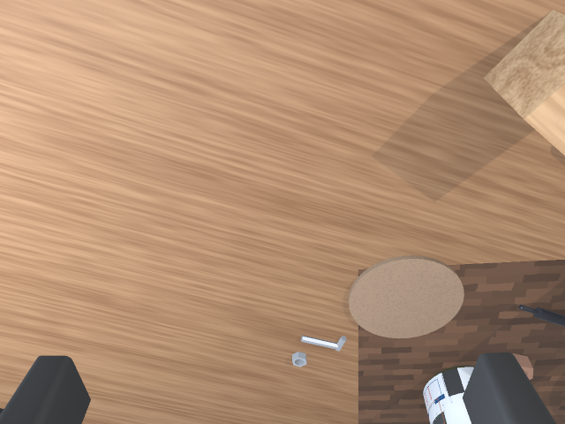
1. In this picture, the nut at x=299, y=359 is left of the gripper or right?
right
2. Quick one: depth of the coaster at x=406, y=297?
around 14.8 inches
3. Give me the depth of the hex key.
around 16.3 inches
4. How much farther forward along the tool axis is the nut at x=299, y=359 than the fingertips?
around 7.8 inches
5. Compute the lateral displacement of the hex key from the center of the fingertips.
1.6 inches to the right
6. The gripper must shift which way to line up with the coaster, left or right?
right
7. Is the point at x=140, y=254 still farther away than 14 inches along the line the tool tip is pointing?
no
